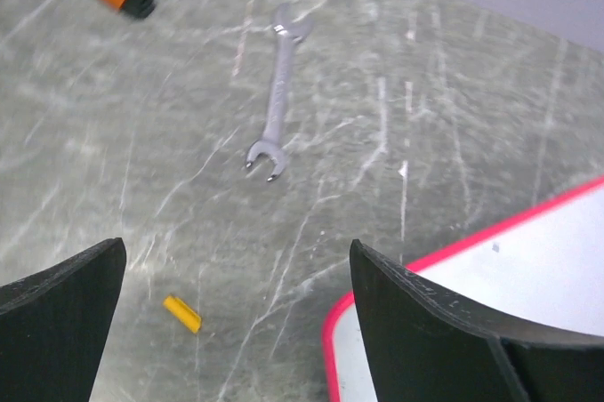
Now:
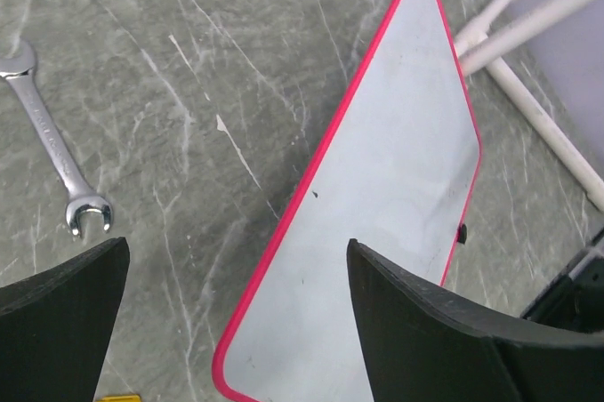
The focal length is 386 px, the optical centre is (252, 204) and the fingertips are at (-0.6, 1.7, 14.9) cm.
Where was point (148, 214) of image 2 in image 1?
[304, 192]
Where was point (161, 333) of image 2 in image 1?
[250, 287]
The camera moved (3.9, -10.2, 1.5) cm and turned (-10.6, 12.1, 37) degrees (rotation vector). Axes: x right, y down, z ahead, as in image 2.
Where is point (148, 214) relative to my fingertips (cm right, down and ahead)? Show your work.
In image 1: (304, 192)
Lens distortion: small
Corrected for the turn = (304, 192) rotated by (10.6, -12.1, -37) degrees = (187, 120)
Shift in y = 120 - 214 = -94 px
Pixels from centre = 120 - 204 = -84 px
Depth = (focal length × move down - pixels from centre × move ahead) / shift = (386 × (-10.2) - (-84) × 1.5) / (-94) = (-3937.2 - (-126)) / (-94) = -3811.2 / (-94) = 40.5 cm
Right of the camera = (x - centre x) × depth / focal length = (148 - 252) × 40.5 / 386 = -10.9 cm
Down from the camera = (y - centre y) × depth / focal length = (214 - 204) × 40.5 / 386 = 1.0 cm
Offset = (right, down, depth) - fingertips = (-10.9, 1.0, 40.5) - (-0.6, 1.7, 14.9) = (-10.3, -0.7, 25.6) cm
Would closing now pinch that exact spot? no
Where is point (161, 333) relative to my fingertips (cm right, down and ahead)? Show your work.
In image 1: (250, 287)
Lens distortion: small
Corrected for the turn = (250, 287) rotated by (10.6, -12.1, -37) degrees = (202, 230)
Shift in y = 230 - 333 = -103 px
Pixels from centre = 230 - 204 = 26 px
Depth = (focal length × move down - pixels from centre × move ahead) / shift = (386 × (-10.2) - 26 × 1.5) / (-103) = (-3937.2 - 39) / (-103) = -3976.2 / (-103) = 38.6 cm
Right of the camera = (x - centre x) × depth / focal length = (161 - 252) × 38.6 / 386 = -9.1 cm
Down from the camera = (y - centre y) × depth / focal length = (333 - 204) × 38.6 / 386 = 12.9 cm
Offset = (right, down, depth) - fingertips = (-9.1, 12.9, 38.6) - (-0.6, 1.7, 14.9) = (-8.5, 11.2, 23.7) cm
Would closing now pinch that exact spot? no
